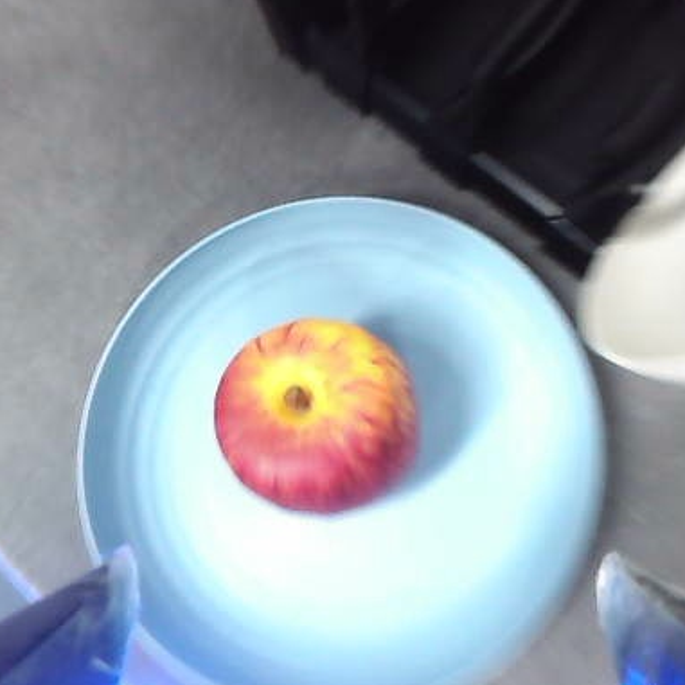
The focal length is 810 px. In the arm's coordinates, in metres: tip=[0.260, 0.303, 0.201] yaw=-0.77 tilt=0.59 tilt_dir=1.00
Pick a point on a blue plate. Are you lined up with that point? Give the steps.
Blue plate: at (364, 617)
Spot straight below the gripper: (428, 585)
Error right in the image: about -0.024 m
Error up in the image: about -0.012 m
Image right, in the arm's axes = (cos(yaw), sin(yaw)) = (cos(-0.77), sin(-0.77)) = (0.718, -0.696)
Image up, in the arm's axes = (-sin(yaw), cos(yaw)) = (0.696, 0.718)
Move = error right * image right + error up * image up = -0.024 * (0.718, -0.696) + (-0.012) * (0.696, 0.718) = (-0.026, 0.008) m
New position = tip + move = (0.260, 0.303) + (-0.026, 0.008) = (0.234, 0.311) m
Distance to move = sqrt((-0.026)^2 + 0.008^2) = 0.027 m
Lined up (within 0.02 m)? 0.027 >= 0.02, so no
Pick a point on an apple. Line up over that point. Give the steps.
Apple: at (315, 410)
Spot straight below the gripper: (428, 585)
Error right in the image: about -0.031 m
Error up in the image: about 0.054 m
Image right, in the arm's axes = (cos(yaw), sin(yaw)) = (cos(-0.77), sin(-0.77)) = (0.718, -0.696)
Image up, in the arm's axes = (-sin(yaw), cos(yaw)) = (0.696, 0.718)
Move = error right * image right + error up * image up = -0.031 * (0.718, -0.696) + 0.054 * (0.696, 0.718) = (0.015, 0.060) m
New position = tip + move = (0.260, 0.303) + (0.015, 0.060) = (0.275, 0.363) m
Distance to move = sqrt(0.015^2 + 0.060^2) = 0.062 m
Lined up before moving (within 0.02 m)? 0.062 >= 0.02, so no
